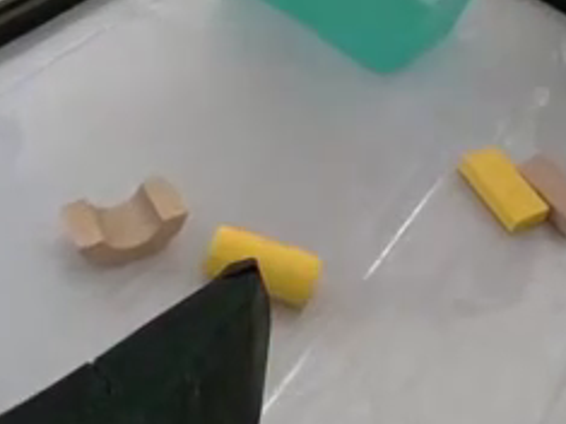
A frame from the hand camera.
<question>To find the yellow block near x=287, y=271 in the image after spotting the tan arched block near x=126, y=222, should I look right or left?</question>
<answer>Right.</answer>
<question>If the tan arched block near x=126, y=222 were nudged toward the picture's centre line, which way would it travel, left or right?</question>
<answer>Right.</answer>
